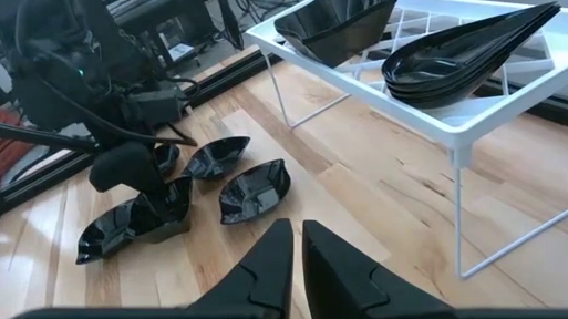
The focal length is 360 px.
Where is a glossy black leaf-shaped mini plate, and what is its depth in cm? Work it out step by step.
Location: (254, 193)
Edges: (220, 209), (288, 176)
Apparent size = √((288 - 220)² + (209 - 176)²) = 76 px
Actual size ≈ 8.9 cm
Depth = focal length · actual size / apparent size = 360 · 8.9 / 76 = 42.2 cm
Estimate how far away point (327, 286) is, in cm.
7.8
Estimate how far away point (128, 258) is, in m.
0.44
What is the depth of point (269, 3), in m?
3.75
